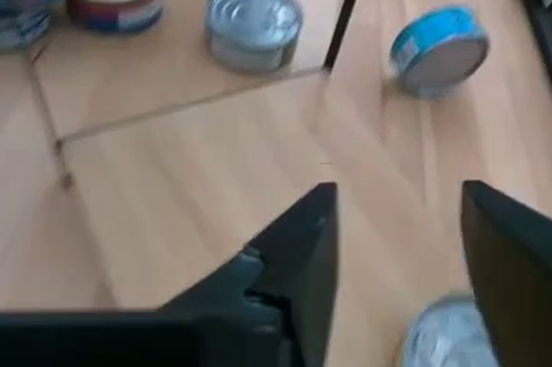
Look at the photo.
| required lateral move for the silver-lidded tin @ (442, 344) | right |
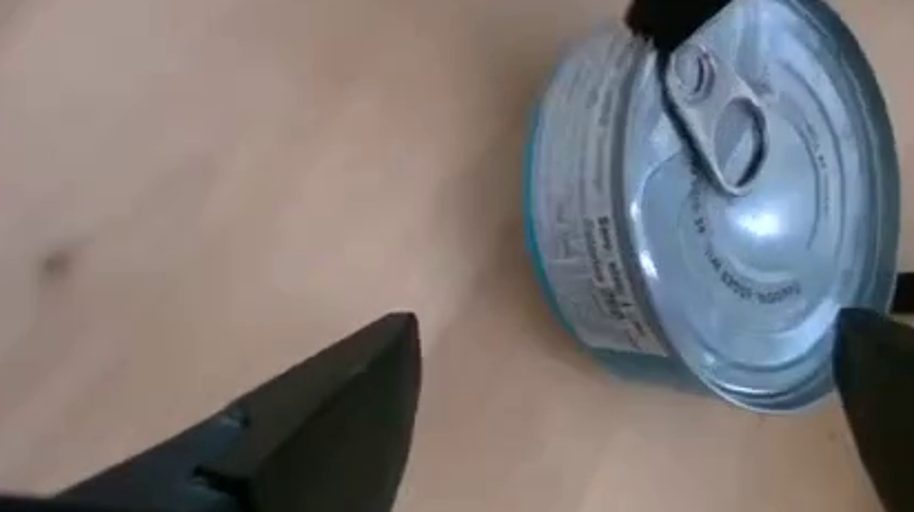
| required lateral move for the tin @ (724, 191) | right |
